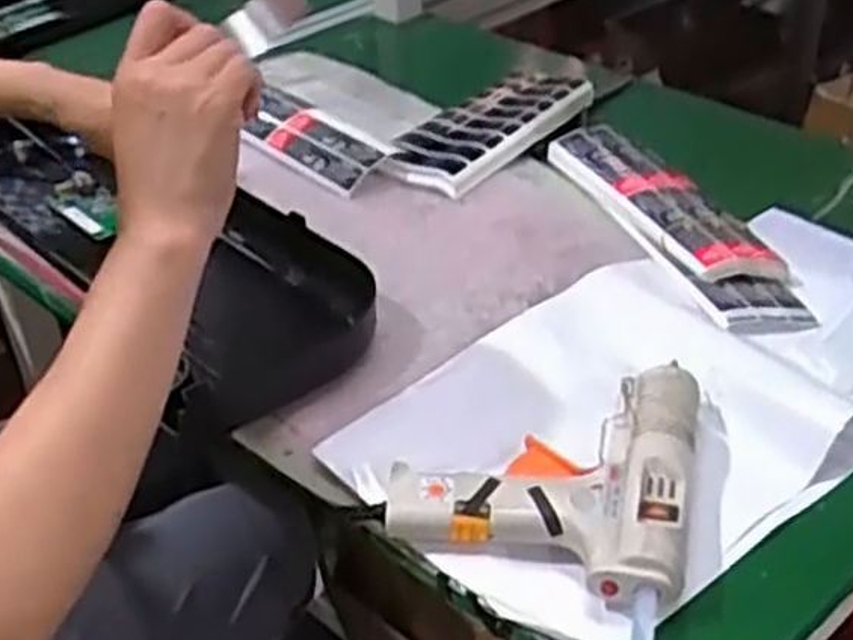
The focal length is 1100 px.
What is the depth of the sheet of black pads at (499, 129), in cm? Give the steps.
Endpoints: (406, 182), (579, 77)
Actual size ~ 17.7 cm
Size in pixels = sqrt((579 - 406)**2 + (182 - 77)**2) = 202 px
Distance from the camera = focal length * actual size / size in pixels = 1100 * 17.7 / 202 = 96.4 cm
